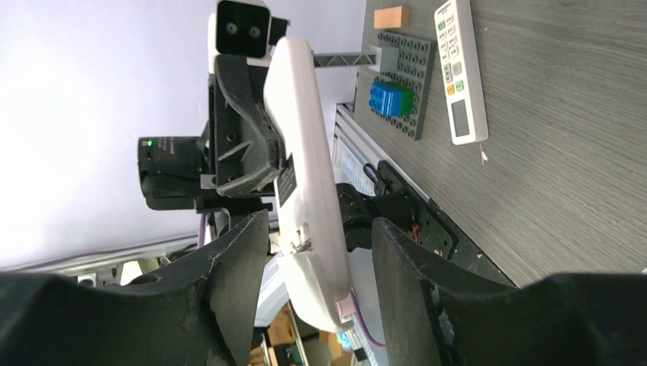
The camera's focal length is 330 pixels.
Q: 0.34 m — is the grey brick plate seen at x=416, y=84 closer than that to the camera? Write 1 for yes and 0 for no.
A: 0
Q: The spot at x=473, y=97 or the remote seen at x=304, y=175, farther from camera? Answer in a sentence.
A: Given the spot at x=473, y=97 and the remote seen at x=304, y=175, the farther one from the lens is the spot at x=473, y=97.
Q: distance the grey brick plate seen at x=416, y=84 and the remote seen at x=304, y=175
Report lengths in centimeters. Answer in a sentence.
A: Measured in 3D, the distance from the grey brick plate seen at x=416, y=84 to the remote seen at x=304, y=175 is 32.9 cm.
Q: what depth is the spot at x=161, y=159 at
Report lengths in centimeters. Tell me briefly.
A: The depth of the spot at x=161, y=159 is 28.6 cm.
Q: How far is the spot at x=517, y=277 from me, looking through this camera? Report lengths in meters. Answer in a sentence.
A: Relative to the camera, the spot at x=517, y=277 sits at a depth of 0.334 m.
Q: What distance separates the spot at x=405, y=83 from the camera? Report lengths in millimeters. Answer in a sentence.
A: Relative to the camera, the spot at x=405, y=83 sits at a depth of 444 mm.
